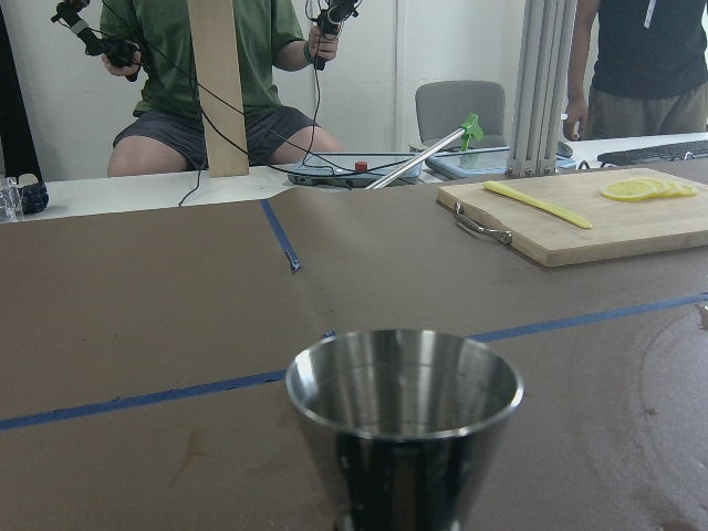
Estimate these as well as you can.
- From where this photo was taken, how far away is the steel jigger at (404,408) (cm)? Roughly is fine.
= 22
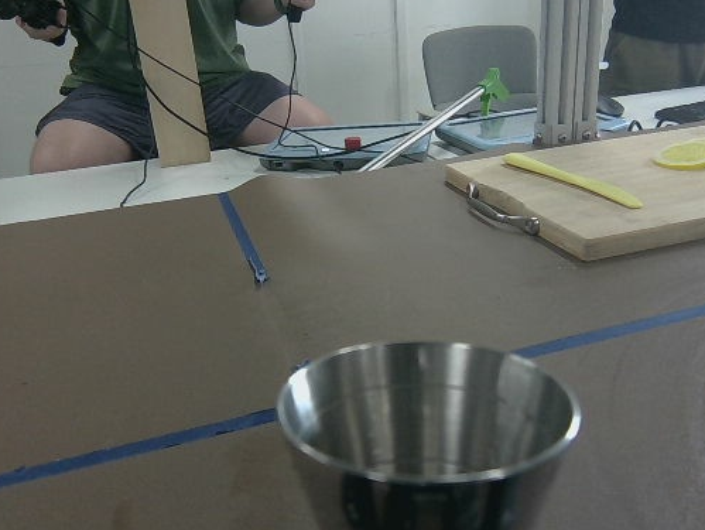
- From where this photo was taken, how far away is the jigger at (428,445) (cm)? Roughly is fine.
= 22
